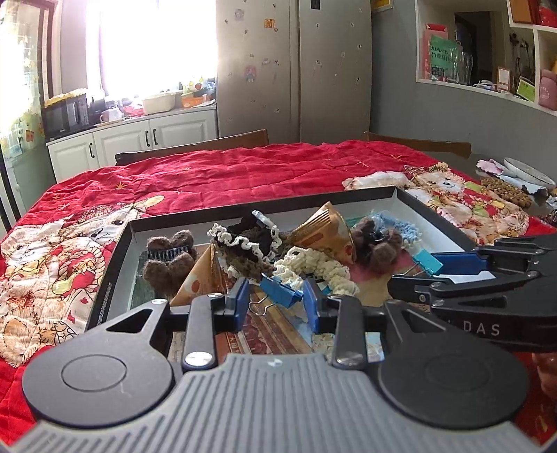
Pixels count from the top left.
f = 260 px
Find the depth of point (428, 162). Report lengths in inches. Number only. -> 19.9
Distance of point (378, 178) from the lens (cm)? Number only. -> 41.6
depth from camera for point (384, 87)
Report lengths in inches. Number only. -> 52.1
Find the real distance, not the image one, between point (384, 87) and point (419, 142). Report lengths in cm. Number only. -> 79.2
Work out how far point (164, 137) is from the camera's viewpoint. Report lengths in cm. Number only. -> 156.5
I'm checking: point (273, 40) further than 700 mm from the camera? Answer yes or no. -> Yes
